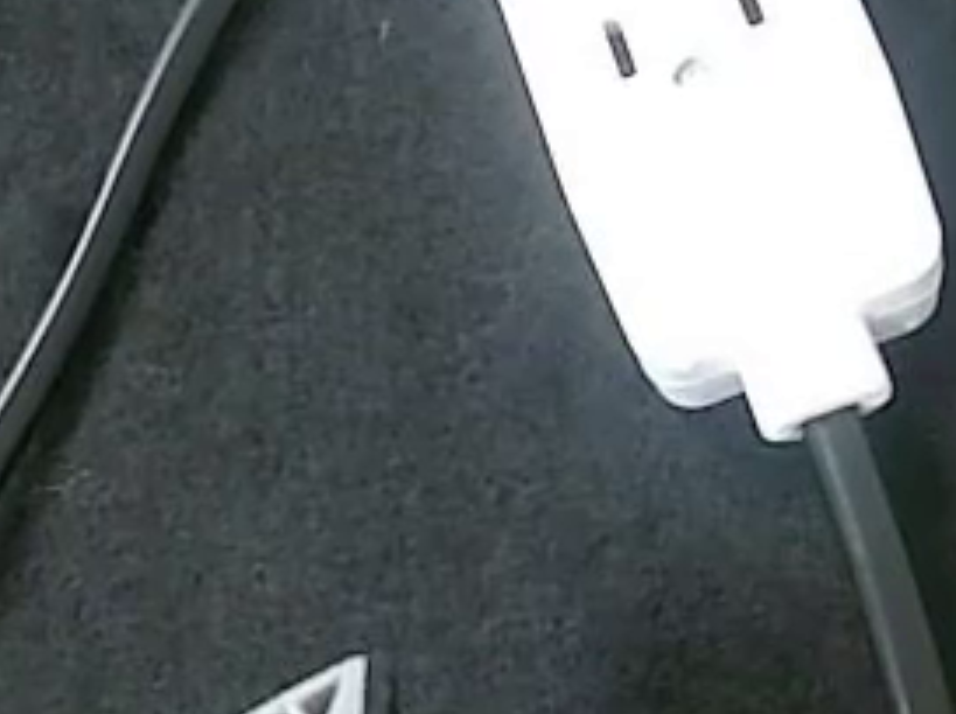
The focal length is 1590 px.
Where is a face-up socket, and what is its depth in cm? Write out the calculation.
Position in the image: (716, 99)
Edges: (570, 203), (886, 70)
Size in the image = √((886 - 570)² + (203 - 70)²) = 343 px
Real size ≈ 3.0 cm
Depth = focal length · real size / size in the image = 1590 · 3.0 / 343 = 13.9 cm
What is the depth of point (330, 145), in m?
0.173
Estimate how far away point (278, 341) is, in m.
0.169
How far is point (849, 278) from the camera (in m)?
0.135
